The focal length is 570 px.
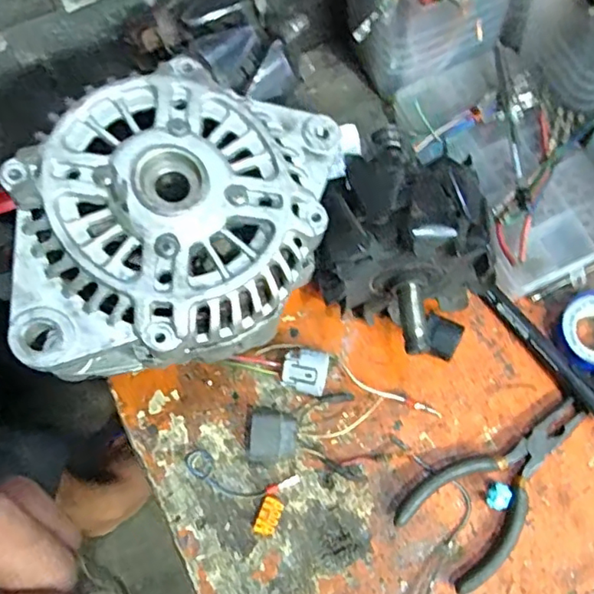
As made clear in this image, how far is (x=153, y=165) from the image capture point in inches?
10.98

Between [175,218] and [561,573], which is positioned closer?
[175,218]

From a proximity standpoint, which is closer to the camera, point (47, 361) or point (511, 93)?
point (47, 361)

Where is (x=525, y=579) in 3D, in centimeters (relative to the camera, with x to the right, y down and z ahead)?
(13.8, 17.0, 30.8)

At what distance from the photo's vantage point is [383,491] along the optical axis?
0.337 m

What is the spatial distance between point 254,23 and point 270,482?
0.277 meters

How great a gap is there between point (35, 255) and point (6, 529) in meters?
0.157

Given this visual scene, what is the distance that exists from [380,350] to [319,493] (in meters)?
0.102

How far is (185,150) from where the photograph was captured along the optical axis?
0.926 ft

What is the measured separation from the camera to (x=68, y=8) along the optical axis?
41.1 cm

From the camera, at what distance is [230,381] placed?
1.235 feet

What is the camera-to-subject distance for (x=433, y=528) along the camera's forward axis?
32.5 cm

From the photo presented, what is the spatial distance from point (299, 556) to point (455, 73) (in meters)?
0.357

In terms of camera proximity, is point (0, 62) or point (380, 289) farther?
point (0, 62)

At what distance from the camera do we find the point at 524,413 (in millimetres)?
345

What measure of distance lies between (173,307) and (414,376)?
17.1 centimetres

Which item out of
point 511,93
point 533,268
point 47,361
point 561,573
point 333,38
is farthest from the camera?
point 333,38

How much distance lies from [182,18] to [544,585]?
39.2 cm

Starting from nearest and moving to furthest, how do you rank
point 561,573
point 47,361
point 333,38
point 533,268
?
point 47,361 < point 561,573 < point 533,268 < point 333,38

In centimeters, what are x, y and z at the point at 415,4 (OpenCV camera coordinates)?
(7.4, -17.5, 36.9)

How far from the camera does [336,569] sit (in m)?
0.323

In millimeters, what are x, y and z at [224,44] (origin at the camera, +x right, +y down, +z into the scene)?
(-41, -147, 369)

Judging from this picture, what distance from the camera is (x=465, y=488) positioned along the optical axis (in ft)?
1.084
